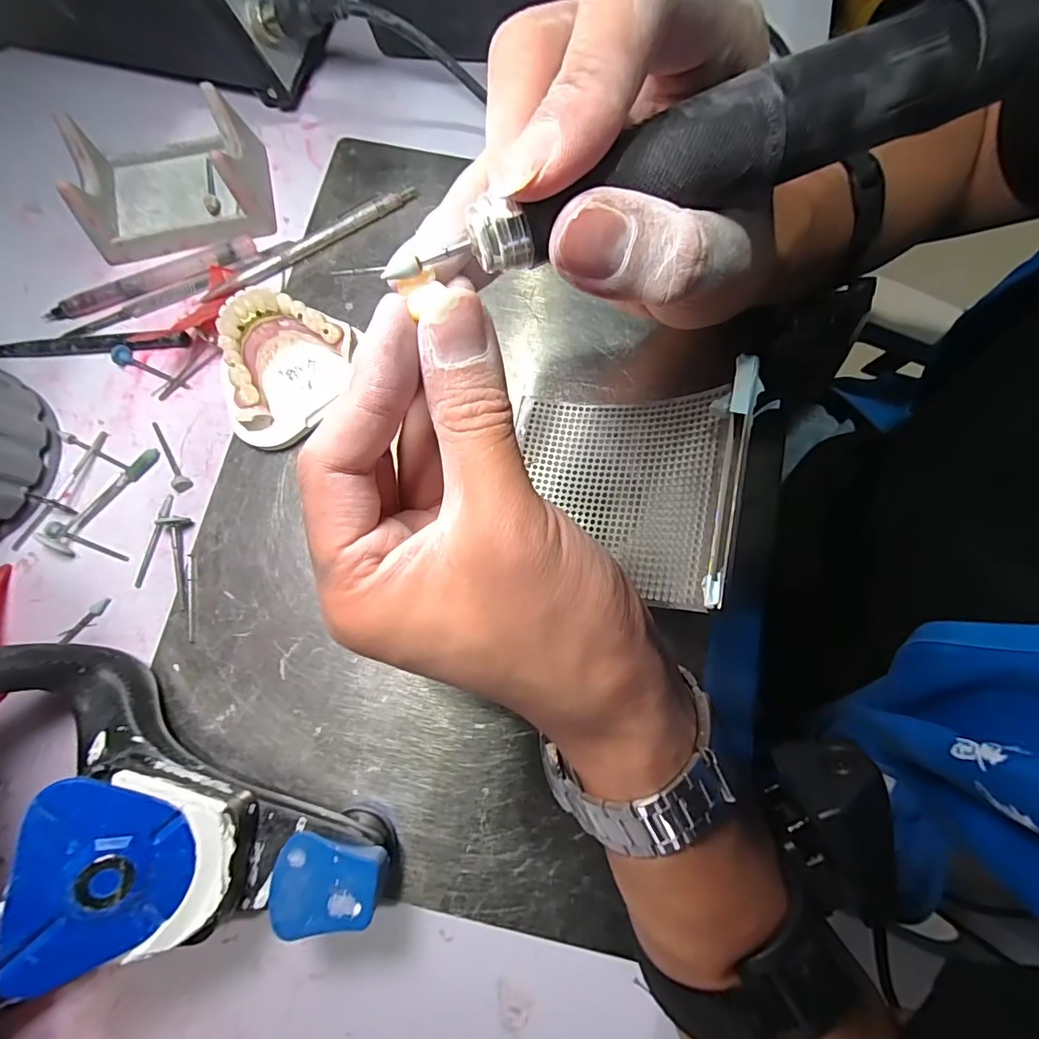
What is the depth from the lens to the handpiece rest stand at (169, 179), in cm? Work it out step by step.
Edges: (59, 194), (267, 153)
Actual size parallel to the image plane ≈ 12.0 cm
Apparent size = √((267 - 59)² + (194 - 153)²) = 212 px
Focal length ≈ 490 px
Depth = focal length · actual size / apparent size = 490 · 12.0 / 212 = 27.7 cm
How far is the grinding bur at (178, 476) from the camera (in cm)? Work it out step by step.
Edges: (151, 423), (190, 489)
Actual size parallel to the image plane ≈ 4.1 cm
Apparent size = √((190 - 151)² + (489 - 423)²) = 77 px
Depth = focal length · actual size / apparent size = 490 · 4.1 / 77 = 26.1 cm
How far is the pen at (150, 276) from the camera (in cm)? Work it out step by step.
Edges: (44, 318), (254, 243)
Actual size parallel to the image plane ≈ 12.7 cm
Apparent size = √((254 - 44)² + (318 - 243)²) = 223 px
Depth = focal length · actual size / apparent size = 490 · 12.7 / 223 = 27.9 cm
